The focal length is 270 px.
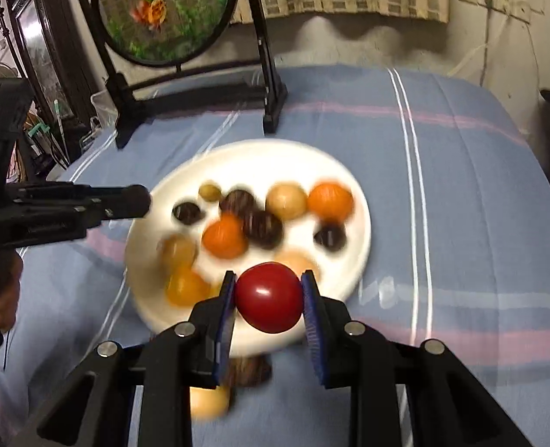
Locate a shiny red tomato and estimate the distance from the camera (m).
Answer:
[268,296], 0.104 m

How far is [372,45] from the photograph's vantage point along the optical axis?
31.61 inches

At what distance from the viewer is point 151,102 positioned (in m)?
0.490

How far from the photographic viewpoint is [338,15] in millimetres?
744

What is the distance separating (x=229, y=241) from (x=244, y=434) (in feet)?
0.568

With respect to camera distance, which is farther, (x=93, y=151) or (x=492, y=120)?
(x=93, y=151)

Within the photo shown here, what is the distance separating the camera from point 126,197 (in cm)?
18.1

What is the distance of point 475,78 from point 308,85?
2.584ft

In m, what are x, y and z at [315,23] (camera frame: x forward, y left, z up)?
(0.797, -0.159, 0.754)

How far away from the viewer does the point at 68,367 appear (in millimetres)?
206

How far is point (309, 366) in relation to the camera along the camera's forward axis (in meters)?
0.192

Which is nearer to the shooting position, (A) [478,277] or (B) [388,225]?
(A) [478,277]

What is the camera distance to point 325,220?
0.253 metres

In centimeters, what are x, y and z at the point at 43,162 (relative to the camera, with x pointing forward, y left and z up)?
(181.7, 225.1, 55.7)

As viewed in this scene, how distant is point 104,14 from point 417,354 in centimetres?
62.4

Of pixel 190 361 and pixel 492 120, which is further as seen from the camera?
pixel 492 120

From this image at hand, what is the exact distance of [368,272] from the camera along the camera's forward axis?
23.3 centimetres

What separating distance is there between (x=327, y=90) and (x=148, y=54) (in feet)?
1.151
